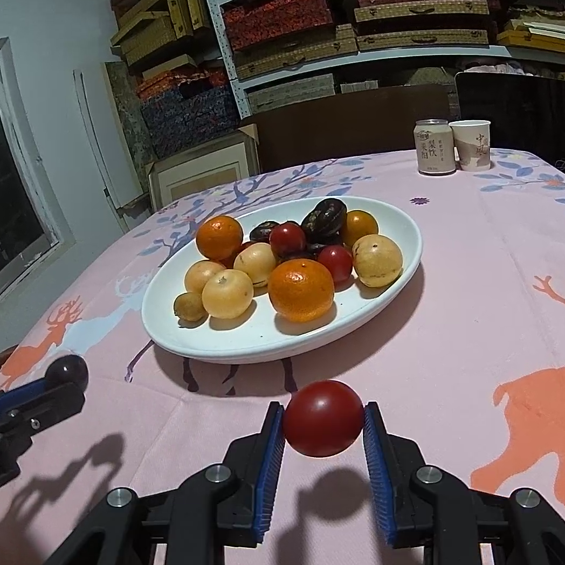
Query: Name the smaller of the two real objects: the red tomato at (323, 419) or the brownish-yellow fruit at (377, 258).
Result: The red tomato
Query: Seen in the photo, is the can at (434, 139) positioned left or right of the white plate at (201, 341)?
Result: Right
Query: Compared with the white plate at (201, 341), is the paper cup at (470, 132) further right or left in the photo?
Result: Right
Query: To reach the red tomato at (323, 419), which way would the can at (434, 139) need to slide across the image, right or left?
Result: Left
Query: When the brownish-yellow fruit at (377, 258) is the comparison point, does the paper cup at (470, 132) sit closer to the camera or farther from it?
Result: Farther
